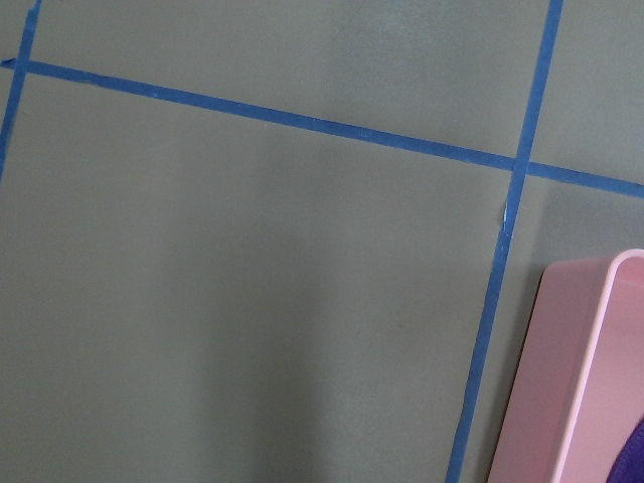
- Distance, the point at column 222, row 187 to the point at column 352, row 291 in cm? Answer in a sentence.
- The segment joining the point at column 222, row 187 and the point at column 352, row 291 has a length of 12.9 cm.
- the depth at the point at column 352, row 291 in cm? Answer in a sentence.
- The point at column 352, row 291 appears at a camera distance of 35.8 cm.
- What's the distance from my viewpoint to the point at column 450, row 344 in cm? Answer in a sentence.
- The distance between the lens and the point at column 450, row 344 is 35.5 cm.
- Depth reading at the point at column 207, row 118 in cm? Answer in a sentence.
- Relative to the camera, the point at column 207, row 118 sits at a depth of 36.4 cm.
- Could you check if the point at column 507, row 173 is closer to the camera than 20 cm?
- no
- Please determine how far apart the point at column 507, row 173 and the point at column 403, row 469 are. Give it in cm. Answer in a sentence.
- The distance separating the point at column 507, row 173 and the point at column 403, row 469 is roughly 24.0 cm.
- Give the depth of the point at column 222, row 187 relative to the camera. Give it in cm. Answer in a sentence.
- Along the camera's viewing axis, the point at column 222, row 187 is 36.3 cm out.
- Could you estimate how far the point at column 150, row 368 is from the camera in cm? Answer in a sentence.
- Relative to the camera, the point at column 150, row 368 sits at a depth of 36.5 cm.
